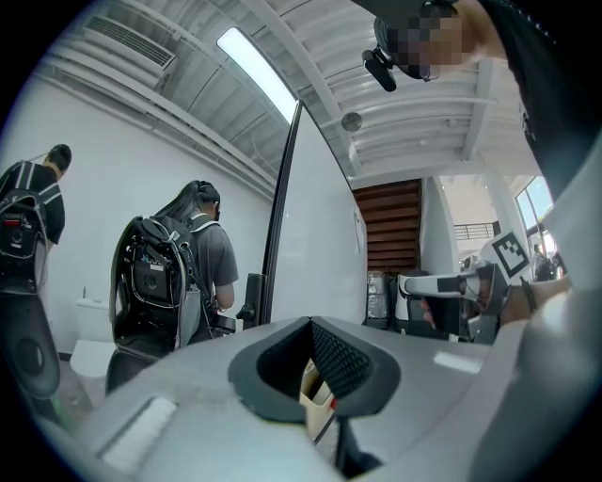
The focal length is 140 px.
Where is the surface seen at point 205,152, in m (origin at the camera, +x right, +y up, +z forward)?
(-1.232, 1.128, 1.366)

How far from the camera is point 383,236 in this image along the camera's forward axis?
103.72 inches

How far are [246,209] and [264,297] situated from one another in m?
2.042

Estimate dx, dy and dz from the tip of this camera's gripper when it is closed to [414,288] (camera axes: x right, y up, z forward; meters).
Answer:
(0.160, -0.015, 0.072)

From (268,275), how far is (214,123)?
2.223 meters

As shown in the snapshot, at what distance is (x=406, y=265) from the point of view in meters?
2.771

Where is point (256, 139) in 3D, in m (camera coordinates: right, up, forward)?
(-0.658, 1.408, 1.610)

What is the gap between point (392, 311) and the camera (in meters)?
2.326

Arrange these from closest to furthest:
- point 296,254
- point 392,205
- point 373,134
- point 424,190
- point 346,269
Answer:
point 296,254 < point 346,269 < point 373,134 < point 424,190 < point 392,205

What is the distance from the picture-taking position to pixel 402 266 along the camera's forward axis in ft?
9.318

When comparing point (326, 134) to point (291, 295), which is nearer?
point (291, 295)

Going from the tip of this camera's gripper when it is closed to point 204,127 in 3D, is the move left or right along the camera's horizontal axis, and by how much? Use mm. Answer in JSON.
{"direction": "left", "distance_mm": 1093}

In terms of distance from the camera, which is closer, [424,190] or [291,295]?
[291,295]

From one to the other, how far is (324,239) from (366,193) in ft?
6.806

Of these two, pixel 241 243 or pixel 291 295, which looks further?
pixel 241 243

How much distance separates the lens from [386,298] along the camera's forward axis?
7.634ft

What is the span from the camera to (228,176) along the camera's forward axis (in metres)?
1.731

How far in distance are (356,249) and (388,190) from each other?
169.4cm

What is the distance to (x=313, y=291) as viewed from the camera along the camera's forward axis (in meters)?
0.375

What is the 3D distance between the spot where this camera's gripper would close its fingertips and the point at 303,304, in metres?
0.236

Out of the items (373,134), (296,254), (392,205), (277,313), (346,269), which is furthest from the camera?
(392,205)

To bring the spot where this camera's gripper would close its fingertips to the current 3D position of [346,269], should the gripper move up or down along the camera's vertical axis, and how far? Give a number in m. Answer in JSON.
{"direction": "down", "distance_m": 0.070}

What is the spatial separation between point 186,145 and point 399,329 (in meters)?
4.034

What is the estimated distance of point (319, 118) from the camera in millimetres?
1282

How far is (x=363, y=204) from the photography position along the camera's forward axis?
2315 mm

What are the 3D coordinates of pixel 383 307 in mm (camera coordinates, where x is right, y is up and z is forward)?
(1441, -1172, 2300)

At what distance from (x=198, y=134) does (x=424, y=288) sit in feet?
6.864
